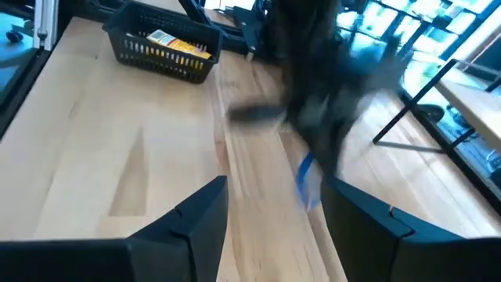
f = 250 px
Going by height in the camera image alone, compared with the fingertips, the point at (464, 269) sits lower.
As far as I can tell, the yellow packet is 0.40 meters from the camera.
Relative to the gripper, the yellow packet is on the left.
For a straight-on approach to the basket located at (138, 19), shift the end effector 0.21 meters left and 0.10 meters up.
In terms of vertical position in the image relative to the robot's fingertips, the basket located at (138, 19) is further up.
